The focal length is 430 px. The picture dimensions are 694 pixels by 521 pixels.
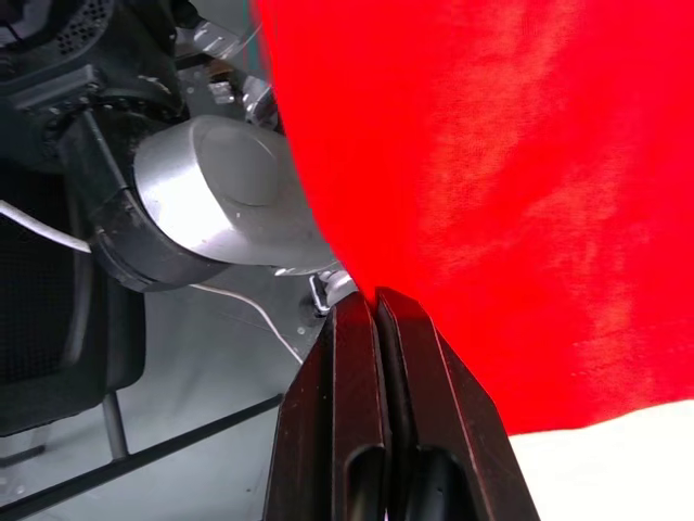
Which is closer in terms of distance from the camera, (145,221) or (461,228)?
(461,228)

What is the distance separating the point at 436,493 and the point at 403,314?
0.031m

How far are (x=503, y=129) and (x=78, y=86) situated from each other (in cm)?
22.3

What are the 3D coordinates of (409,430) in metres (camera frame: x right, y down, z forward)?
(0.009, 0.025, 0.060)

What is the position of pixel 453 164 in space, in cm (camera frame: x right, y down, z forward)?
(2.7, -2.4, 10.9)

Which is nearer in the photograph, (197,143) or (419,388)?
(419,388)

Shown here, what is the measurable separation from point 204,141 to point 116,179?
52 mm

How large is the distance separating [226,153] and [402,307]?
0.205 metres

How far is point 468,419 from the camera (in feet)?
0.207

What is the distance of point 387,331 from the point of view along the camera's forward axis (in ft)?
0.257

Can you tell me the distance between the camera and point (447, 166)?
4.29 inches

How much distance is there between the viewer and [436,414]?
0.061 m

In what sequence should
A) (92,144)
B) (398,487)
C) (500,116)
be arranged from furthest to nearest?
1. (92,144)
2. (500,116)
3. (398,487)

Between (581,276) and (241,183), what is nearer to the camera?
(581,276)

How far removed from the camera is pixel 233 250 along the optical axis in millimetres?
256

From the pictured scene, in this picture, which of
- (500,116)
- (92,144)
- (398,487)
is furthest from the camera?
(92,144)

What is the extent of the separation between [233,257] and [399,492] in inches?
8.61

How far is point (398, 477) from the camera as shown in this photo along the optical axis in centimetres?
6.1

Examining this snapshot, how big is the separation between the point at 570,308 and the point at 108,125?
0.244m

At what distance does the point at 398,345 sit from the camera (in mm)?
73

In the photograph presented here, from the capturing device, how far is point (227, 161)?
25.4 centimetres

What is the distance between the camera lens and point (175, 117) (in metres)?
0.271

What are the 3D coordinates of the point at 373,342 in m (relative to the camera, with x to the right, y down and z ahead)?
(0.005, 0.015, 0.075)
